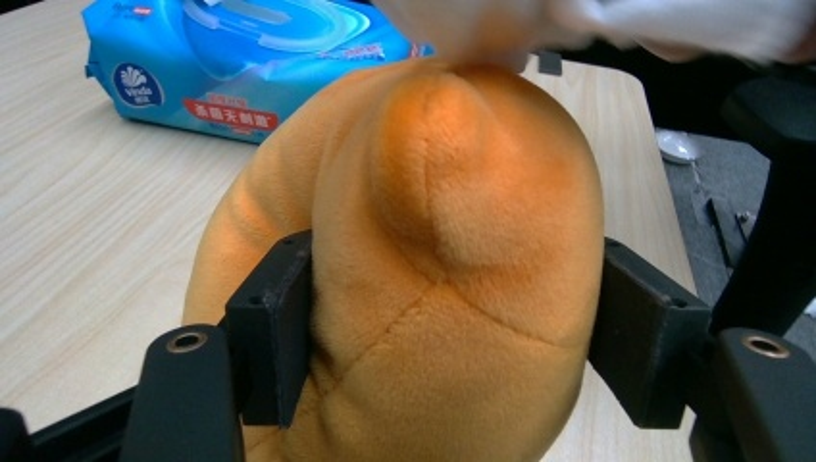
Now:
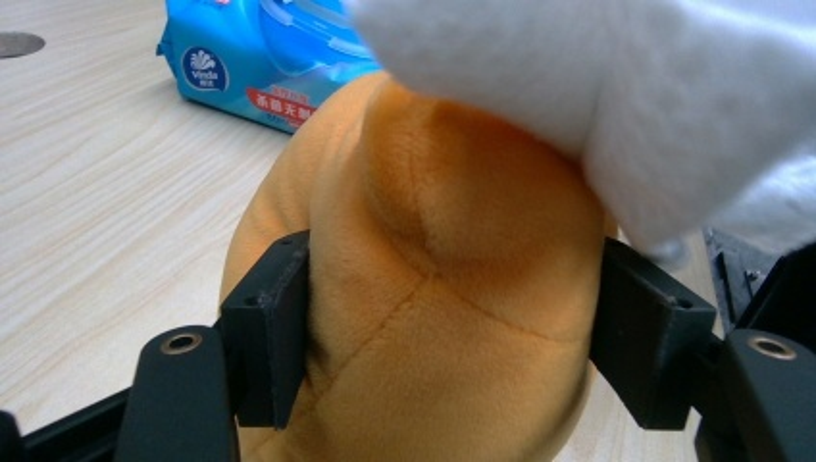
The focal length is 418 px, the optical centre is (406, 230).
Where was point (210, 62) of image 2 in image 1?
[141, 77]
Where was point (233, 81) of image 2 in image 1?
[168, 94]
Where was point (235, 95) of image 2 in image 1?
[173, 108]
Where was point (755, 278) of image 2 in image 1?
[746, 219]
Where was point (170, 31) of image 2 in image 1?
[95, 51]
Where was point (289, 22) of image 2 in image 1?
[216, 25]
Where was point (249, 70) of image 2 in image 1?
[181, 80]
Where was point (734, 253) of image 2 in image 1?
[723, 198]
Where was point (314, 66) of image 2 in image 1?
[245, 67]
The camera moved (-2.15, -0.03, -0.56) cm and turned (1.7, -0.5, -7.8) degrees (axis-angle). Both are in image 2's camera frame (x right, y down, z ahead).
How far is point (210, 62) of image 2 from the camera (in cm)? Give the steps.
In image 1: (141, 77)
Lens distortion: small
Corrected for the turn = (141, 77) rotated by (-1.7, 0.5, 7.8) degrees = (171, 58)
Shift in x = 171 - 210 = -39 px
Pixels from centre = 171 - 406 = -235 px
Depth = (focal length · move right - pixels from centre · move ahead) / shift = (418 · (-2.15) - (-235) · (-0.56)) / (-39) = (-898.7 - 131.6) / (-39) = -1030.3 / (-39) = 26.4 cm
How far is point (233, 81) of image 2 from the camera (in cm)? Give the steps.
In image 1: (168, 94)
Lens distortion: small
Corrected for the turn = (168, 94) rotated by (-1.7, 0.5, 7.8) degrees = (195, 78)
Shift in x = 195 - 233 = -38 px
Pixels from centre = 195 - 406 = -211 px
Depth = (focal length · move right - pixels from centre · move ahead) / shift = (418 · (-2.15) - (-211) · (-0.56)) / (-38) = (-898.7 - 118.16) / (-38) = -1016.86 / (-38) = 26.8 cm
